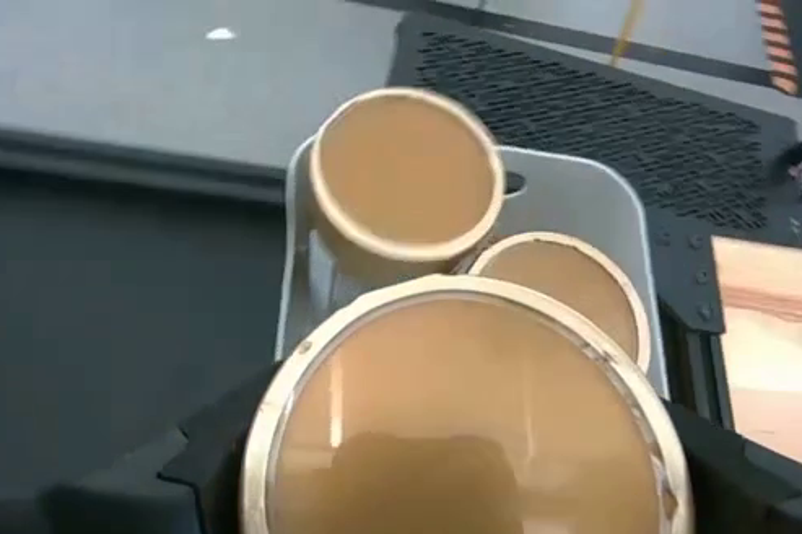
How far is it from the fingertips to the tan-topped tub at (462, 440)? Approx. 3.1 centimetres
